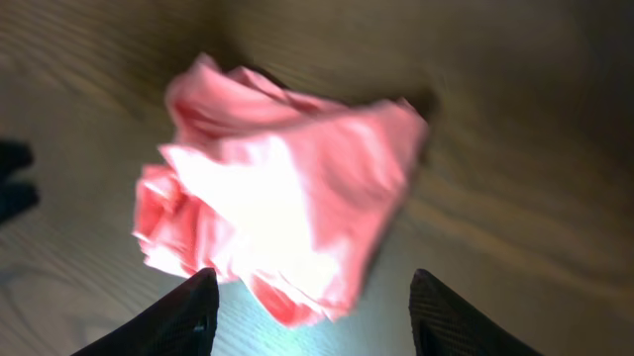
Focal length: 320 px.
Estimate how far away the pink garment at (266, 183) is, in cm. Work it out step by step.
True size ~ 15.6 cm
Edge pixels: (161, 146), (383, 226)
Apparent size = sqrt((383 - 161)**2 + (226 - 146)**2) = 236 px
Depth = focal length * true size / apparent size = 320 * 15.6 / 236 = 21.2 cm
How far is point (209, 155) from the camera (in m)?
0.20
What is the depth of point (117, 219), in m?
0.32
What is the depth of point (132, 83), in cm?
31.7
